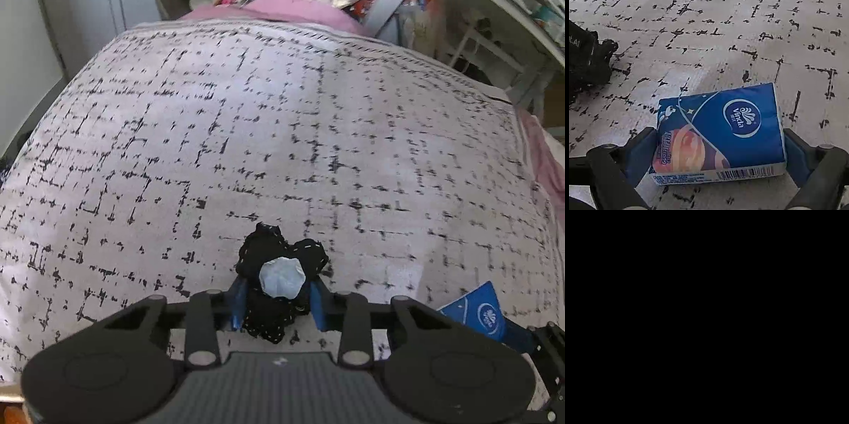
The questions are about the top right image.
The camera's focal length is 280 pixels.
For my lab report, what is the width of the blue tissue pack @ (721, 129)?
Answer:
roughly 0.060 m
